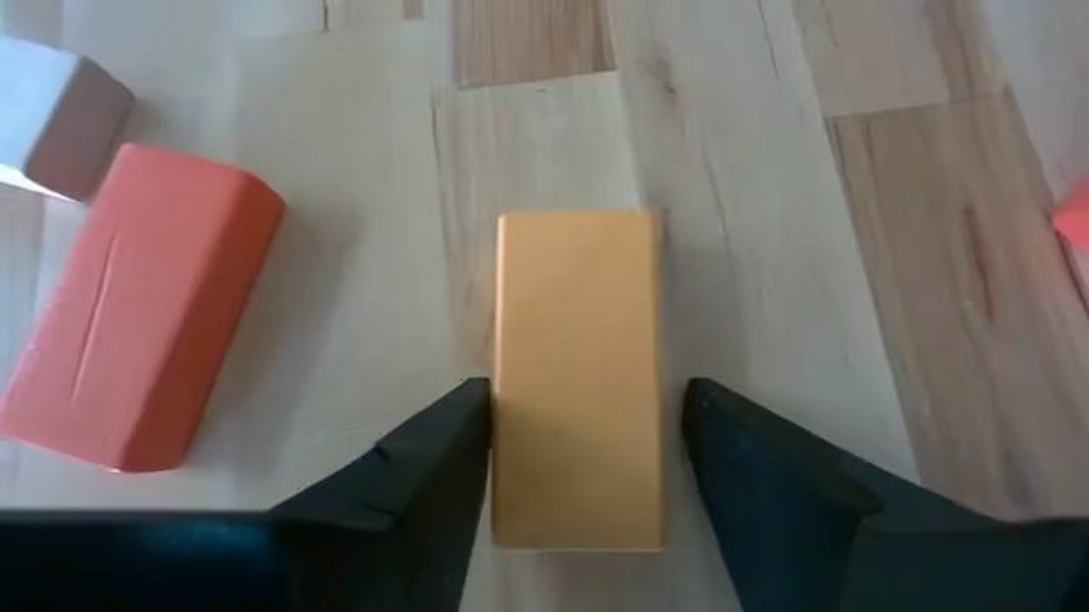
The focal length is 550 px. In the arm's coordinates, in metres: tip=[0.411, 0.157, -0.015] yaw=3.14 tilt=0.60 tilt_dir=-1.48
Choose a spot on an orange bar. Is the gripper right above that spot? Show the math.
Orange bar: at (575, 495)
Where the gripper would land: (599, 407)
Error right in the picture ~ -0.004 m
Error up in the picture ~ -0.015 m
Picture right, in the arm's axes = (cos(yaw), sin(yaw)) = (cos(3.14), sin(3.14)) = (-1.000, 0.002)
Picture up, in the arm's axes = (-sin(yaw), cos(yaw)) = (-0.002, -1.000)
Move = error right * picture right + error up * picture up = -0.004 * (-1.000, 0.002) + (-0.015) * (-0.002, -1.000) = (0.004, 0.015) m
Goal = tip + move = (0.411, 0.157) + (0.004, 0.015) = (0.415, 0.172) m
Distance to move = sqrt(0.004**2 + 0.015**2) = 0.016 m
Lined up (within 0.02 m)? 0.016 < 0.02, so yes
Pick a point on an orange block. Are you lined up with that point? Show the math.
Orange block: at (123, 357)
Where the gripper would land: (599, 407)
Error right in the picture ~ -0.087 m
Error up in the picture ~ 0.009 m
Picture right, in the arm's axes = (cos(yaw), sin(yaw)) = (cos(3.14), sin(3.14)) = (-1.000, 0.002)
Picture up, in the arm's axes = (-sin(yaw), cos(yaw)) = (-0.002, -1.000)
Move = error right * picture right + error up * picture up = -0.087 * (-1.000, 0.002) + 0.009 * (-0.002, -1.000) = (0.087, -0.009) m
Goal = tip + move = (0.411, 0.157) + (0.087, -0.009) = (0.498, 0.148) m
Distance to move = sqrt(0.087**2 + (-0.009)**2) = 0.087 m
Lined up (within 0.02 m)? 0.087 >= 0.02, so no
